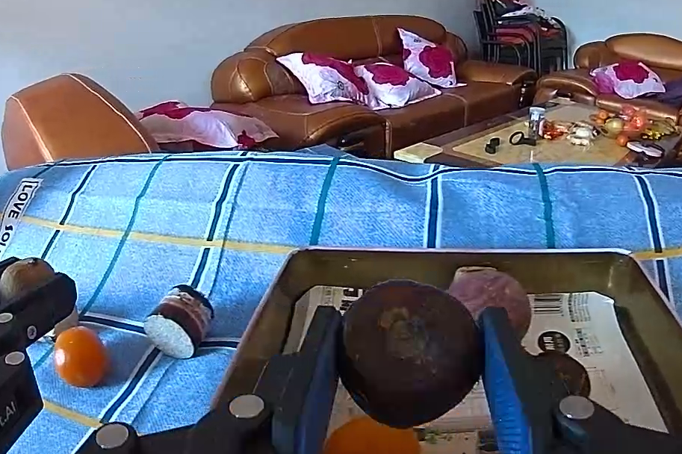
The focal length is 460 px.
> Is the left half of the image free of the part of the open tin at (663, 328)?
yes
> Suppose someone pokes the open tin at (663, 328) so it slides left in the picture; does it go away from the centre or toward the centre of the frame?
toward the centre
